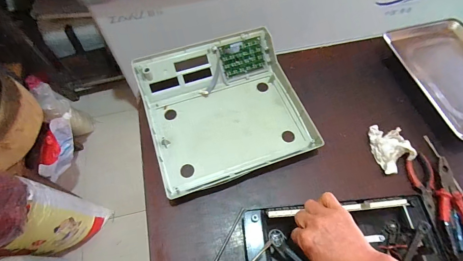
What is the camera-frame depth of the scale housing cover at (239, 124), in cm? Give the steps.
Edge pixels: (162, 180), (322, 137)
Real size parallel to the image plane ≈ 38.3 cm
Size in pixels = √((322 - 162)² + (180 - 137)²) = 166 px
Focal length ≈ 270 px
Distance from the camera = focal length × real size / size in pixels = 270 × 38.3 / 166 = 62.3 cm
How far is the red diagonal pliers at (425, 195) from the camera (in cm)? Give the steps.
Edge pixels: (405, 161), (437, 226)
Real size parallel to the image plane ≈ 14.9 cm
Size in pixels = √((437 - 405)² + (226 - 161)²) = 72 px
Distance from the camera = focal length × real size / size in pixels = 270 × 14.9 / 72 = 55.9 cm
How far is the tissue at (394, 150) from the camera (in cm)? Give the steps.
Edge pixels: (369, 128), (397, 170)
Real size parallel to the image plane ≈ 11.0 cm
Size in pixels = √((397 - 369)² + (170 - 128)²) = 50 px
Distance from the camera = focal length × real size / size in pixels = 270 × 11.0 / 50 = 59.4 cm
